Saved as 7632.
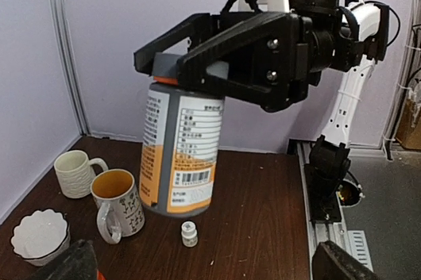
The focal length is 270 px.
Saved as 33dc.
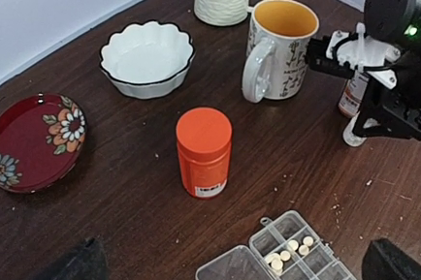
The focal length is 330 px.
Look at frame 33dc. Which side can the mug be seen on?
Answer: right
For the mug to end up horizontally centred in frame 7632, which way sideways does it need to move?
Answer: right
